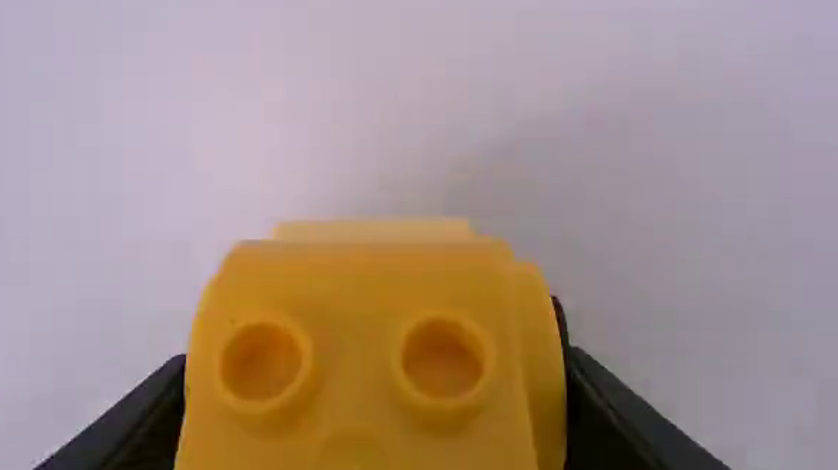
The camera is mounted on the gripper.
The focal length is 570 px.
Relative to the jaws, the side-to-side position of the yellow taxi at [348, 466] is 4mm to the left.
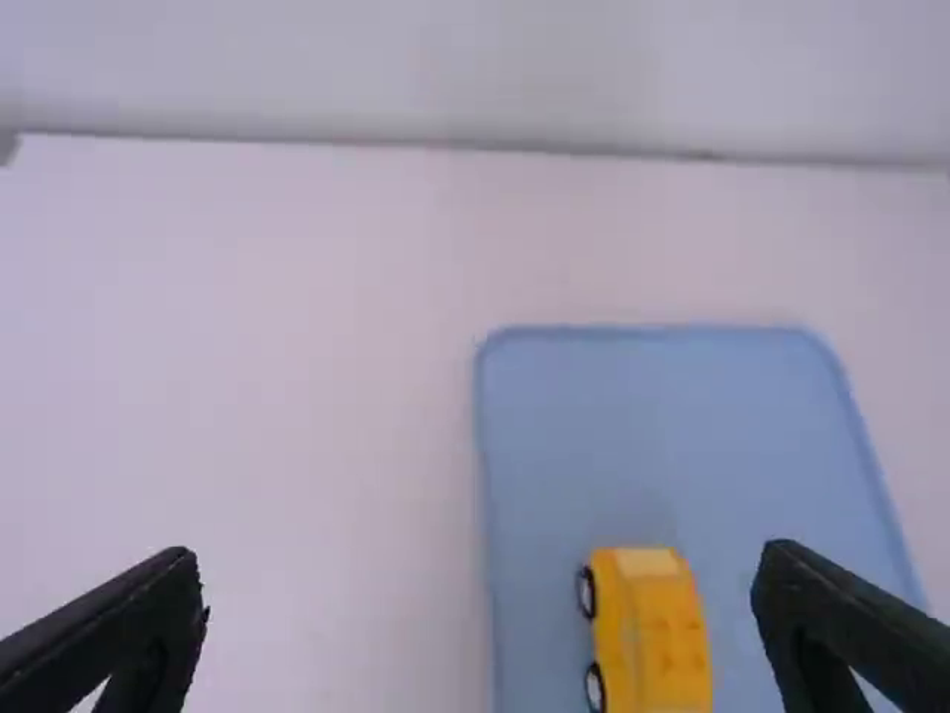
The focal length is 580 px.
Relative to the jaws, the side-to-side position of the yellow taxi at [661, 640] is 83mm to the right.
